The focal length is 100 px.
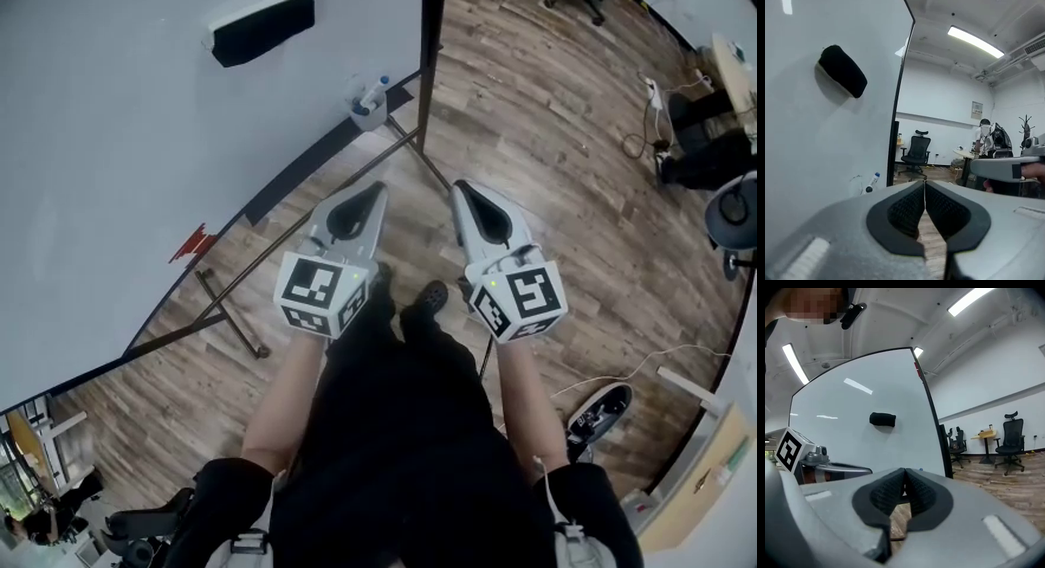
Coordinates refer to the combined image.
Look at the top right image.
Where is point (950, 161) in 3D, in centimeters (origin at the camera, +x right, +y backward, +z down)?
(140.5, -296.1, 71.4)

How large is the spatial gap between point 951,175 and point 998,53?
309.0 centimetres

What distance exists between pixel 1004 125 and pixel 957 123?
4.887ft

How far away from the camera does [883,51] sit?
273mm

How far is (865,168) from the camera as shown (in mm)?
327

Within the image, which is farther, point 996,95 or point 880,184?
point 996,95

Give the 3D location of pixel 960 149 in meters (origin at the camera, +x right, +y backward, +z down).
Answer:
(1.310, -2.187, 0.253)

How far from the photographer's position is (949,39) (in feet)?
5.125

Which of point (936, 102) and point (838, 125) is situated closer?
point (838, 125)

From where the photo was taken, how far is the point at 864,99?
0.270m

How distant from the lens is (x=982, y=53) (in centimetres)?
156.6

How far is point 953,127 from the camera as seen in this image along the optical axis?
9.059ft

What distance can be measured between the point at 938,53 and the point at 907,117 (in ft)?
6.380

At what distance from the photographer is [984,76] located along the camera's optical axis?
6.931 ft

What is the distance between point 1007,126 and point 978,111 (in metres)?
1.019

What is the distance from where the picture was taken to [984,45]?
3.390ft
